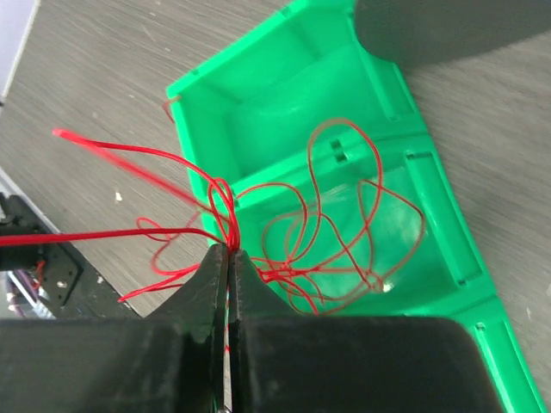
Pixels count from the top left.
I'd like the distance from the camera to pixel (510, 273). 28.7 centimetres.
how far away is pixel (408, 146) from the camera in this shot 27.3 centimetres.
How far does pixel (514, 277) lie from the point of view of this shot? 28.6 centimetres.
How far from the camera would you say pixel (448, 148) is? 30.8 centimetres.
Estimate the camera's range to pixel (171, 65). 42.7 centimetres.
Distance of pixel (163, 54) from the lens? 43.4 centimetres.
Say whether pixel (64, 98) is located less than 100 centimetres from the camera that shot this. Yes.
